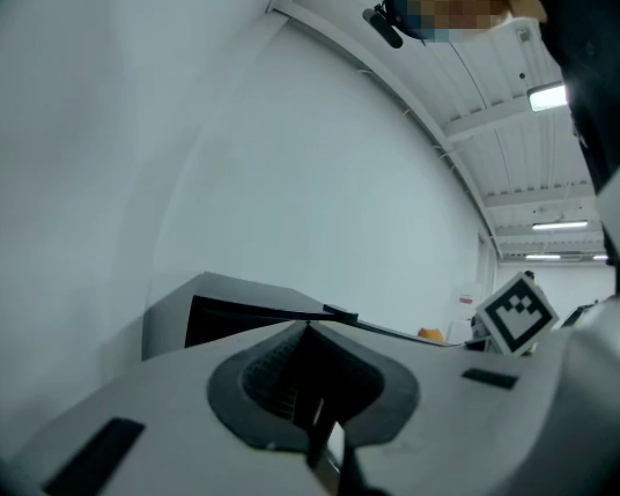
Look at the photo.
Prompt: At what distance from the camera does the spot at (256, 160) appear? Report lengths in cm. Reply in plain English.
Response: In camera coordinates, the spot at (256, 160) has a depth of 65.6 cm.

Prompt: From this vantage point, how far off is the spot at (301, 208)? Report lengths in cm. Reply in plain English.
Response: Along the camera's viewing axis, the spot at (301, 208) is 76.7 cm out.

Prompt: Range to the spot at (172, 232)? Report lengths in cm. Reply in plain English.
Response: Looking through the camera, the spot at (172, 232) is about 51.4 cm away.

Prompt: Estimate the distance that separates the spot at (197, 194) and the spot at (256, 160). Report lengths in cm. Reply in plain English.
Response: The distance separating the spot at (197, 194) and the spot at (256, 160) is roughly 27.9 cm.

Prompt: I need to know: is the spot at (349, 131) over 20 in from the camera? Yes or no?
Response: yes

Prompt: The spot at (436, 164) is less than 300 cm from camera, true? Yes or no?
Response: yes

